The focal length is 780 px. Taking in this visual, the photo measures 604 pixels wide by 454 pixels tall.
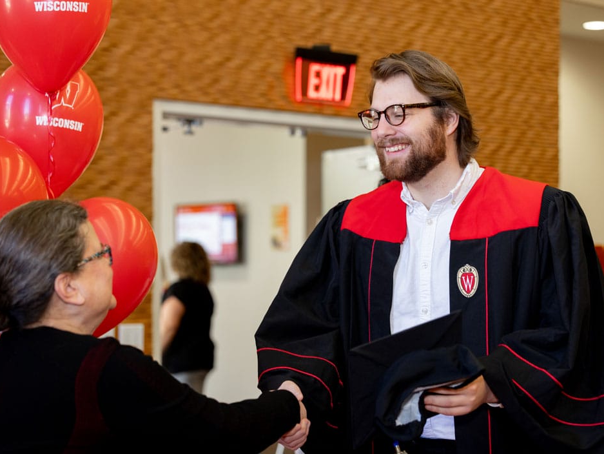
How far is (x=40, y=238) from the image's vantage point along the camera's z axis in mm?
1565

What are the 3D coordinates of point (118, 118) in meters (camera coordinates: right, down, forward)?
(-1.01, -0.59, 4.29)

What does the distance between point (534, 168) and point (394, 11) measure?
1640 mm

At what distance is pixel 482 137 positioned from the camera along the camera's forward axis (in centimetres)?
572

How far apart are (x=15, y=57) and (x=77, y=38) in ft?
0.65

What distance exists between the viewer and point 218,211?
837 cm

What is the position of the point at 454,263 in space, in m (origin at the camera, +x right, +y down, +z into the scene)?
(0.41, 0.10, 2.12)

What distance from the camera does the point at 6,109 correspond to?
2477 millimetres

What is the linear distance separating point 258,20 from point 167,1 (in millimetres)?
588

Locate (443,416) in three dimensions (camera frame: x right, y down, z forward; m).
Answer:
(0.38, 0.50, 2.08)

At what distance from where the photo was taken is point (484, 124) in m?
5.68

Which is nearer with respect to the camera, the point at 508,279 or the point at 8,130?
the point at 508,279

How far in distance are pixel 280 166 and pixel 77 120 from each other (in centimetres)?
528

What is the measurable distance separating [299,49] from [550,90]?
2.26 meters

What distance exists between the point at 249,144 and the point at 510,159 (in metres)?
3.22

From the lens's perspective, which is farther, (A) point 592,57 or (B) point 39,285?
(A) point 592,57

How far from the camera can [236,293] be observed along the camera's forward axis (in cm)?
818

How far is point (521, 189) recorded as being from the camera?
220 centimetres

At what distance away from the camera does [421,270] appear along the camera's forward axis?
216 cm

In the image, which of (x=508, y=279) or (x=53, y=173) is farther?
(x=53, y=173)

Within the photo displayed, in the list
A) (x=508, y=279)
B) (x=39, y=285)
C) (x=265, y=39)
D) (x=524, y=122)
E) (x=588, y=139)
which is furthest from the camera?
(x=588, y=139)

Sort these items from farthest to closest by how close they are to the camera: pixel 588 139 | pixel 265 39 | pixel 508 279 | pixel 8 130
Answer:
pixel 588 139 > pixel 265 39 > pixel 8 130 > pixel 508 279

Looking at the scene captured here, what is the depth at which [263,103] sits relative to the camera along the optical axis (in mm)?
4766
